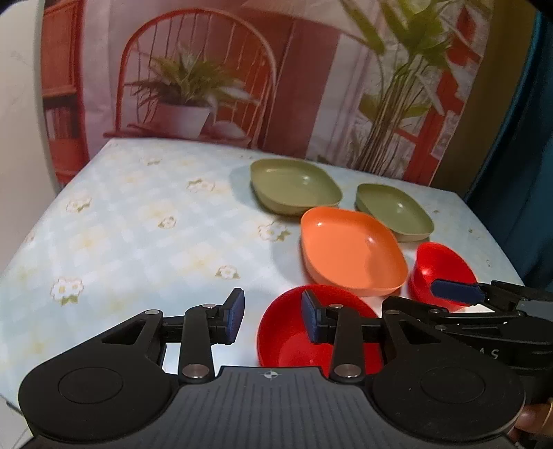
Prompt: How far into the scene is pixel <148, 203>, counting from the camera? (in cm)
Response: 32.9

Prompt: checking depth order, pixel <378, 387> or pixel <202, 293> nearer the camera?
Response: pixel <378, 387>

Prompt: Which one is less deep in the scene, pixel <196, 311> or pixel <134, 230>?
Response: pixel <196, 311>

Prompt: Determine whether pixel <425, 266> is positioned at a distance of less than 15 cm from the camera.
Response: No.

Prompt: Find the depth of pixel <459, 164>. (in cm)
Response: 62.5

